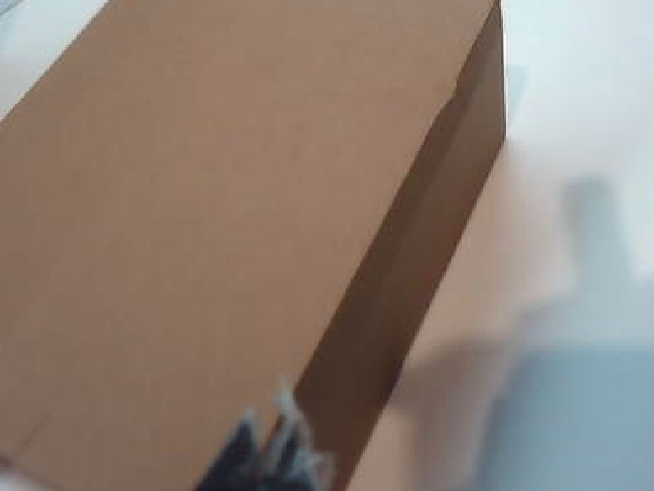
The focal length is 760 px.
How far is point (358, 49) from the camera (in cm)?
29.6
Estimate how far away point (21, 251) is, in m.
0.265
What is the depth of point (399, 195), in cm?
25.4
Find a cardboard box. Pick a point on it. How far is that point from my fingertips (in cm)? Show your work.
Where the fingertips would meet: at (264, 452), depth ≈ 9.5 cm
Cardboard box: at (172, 246), depth ≈ 25.5 cm
Ahead = object depth - fingertip depth = 25.5 - 9.5 = 16.0 cm
Right of the fingertips ≈ -4.6 cm
Down from the fingertips ≈ -0.5 cm
Distance = √(ahead² + right² + down²) = √(16.0² + (-4.6)² + (-0.5)²) = 16.7 cm
